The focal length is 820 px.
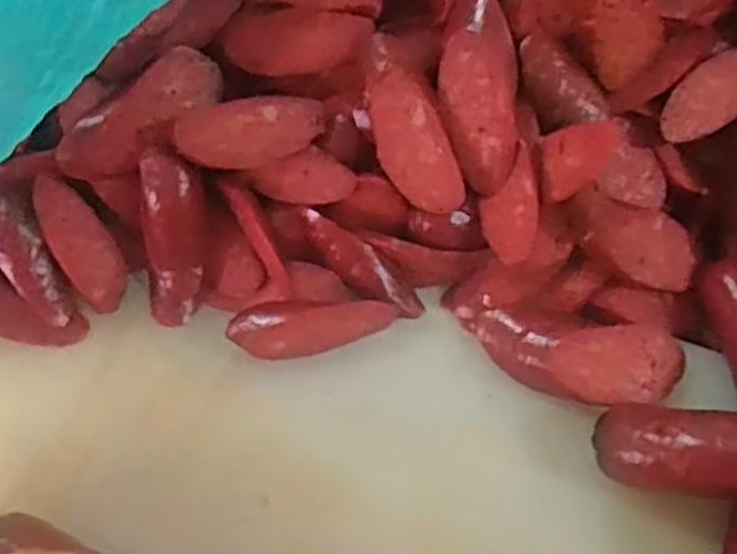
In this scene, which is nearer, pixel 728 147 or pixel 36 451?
pixel 36 451

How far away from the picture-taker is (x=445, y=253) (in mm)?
418

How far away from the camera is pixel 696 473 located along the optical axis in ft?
1.18

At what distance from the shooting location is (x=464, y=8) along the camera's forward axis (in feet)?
1.32

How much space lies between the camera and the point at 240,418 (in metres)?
0.40

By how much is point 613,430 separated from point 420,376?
94 millimetres

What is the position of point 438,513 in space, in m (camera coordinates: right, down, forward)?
(0.033, 0.113, 0.389)

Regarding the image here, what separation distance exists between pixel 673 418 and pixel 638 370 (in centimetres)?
4.0

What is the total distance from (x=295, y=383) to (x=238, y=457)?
45 mm

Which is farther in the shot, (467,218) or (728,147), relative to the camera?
(728,147)

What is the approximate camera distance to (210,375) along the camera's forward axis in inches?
15.86

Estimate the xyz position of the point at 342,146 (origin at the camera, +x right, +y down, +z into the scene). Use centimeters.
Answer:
(-1.4, -6.8, 42.7)

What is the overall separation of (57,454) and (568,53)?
31.8cm

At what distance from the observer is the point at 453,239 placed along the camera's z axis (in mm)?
413

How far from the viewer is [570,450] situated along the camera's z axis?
0.41 metres

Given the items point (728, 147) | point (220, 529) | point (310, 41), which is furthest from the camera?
point (728, 147)

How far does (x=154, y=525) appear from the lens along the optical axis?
14.68 inches

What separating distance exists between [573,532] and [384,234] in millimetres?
172

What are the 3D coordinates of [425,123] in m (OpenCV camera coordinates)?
(0.028, -0.075, 0.401)

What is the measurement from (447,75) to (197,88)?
12.8 cm

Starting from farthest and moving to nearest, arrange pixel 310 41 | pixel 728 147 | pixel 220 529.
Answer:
pixel 728 147, pixel 310 41, pixel 220 529

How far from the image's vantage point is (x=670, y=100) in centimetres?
43.2
